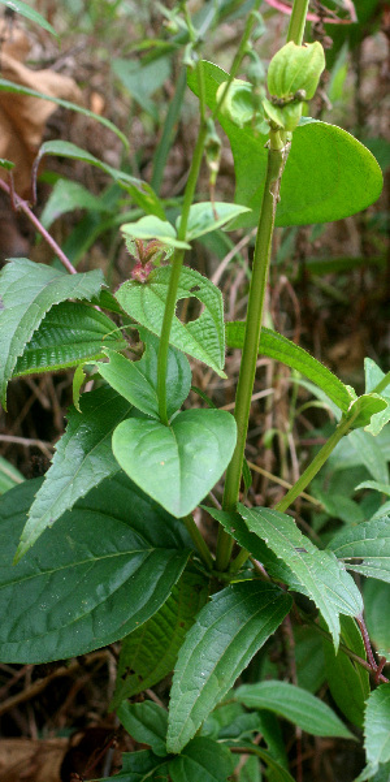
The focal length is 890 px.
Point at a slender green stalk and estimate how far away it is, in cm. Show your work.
Location: (252, 332)
Opposite edges: (221, 566), (276, 133)
Apparent span = sqrt((276 - 221)**2 + (566 - 133)**2) = 436 px
Physical span ~ 12.2 cm
Depth = focal length * physical span / apparent span = 890 * 12.2 / 436 = 24.9 cm
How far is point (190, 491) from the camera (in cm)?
20.6
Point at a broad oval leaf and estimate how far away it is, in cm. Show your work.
Location: (307, 171)
Opposite edges: (189, 83), (371, 203)
Apparent span = sqrt((371 - 189)**2 + (203 - 83)**2) = 218 px
Physical span ~ 6.7 cm
Depth = focal length * physical span / apparent span = 890 * 6.7 / 218 = 27.4 cm
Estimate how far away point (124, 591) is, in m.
0.261
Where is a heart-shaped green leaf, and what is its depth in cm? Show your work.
Location: (177, 456)
Opposite edges: (121, 466), (234, 444)
Apparent span = sqrt((234 - 121)**2 + (466 - 444)**2) = 115 px
Physical span ~ 2.8 cm
Depth = focal length * physical span / apparent span = 890 * 2.8 / 115 = 21.7 cm
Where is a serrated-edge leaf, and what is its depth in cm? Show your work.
Location: (77, 461)
Opposite edges: (16, 561), (116, 393)
Apparent span = sqrt((116 - 16)**2 + (561 - 393)**2) = 196 px
Physical span ~ 5.1 cm
Depth = focal length * physical span / apparent span = 890 * 5.1 / 196 = 23.2 cm
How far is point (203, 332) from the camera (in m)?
0.241
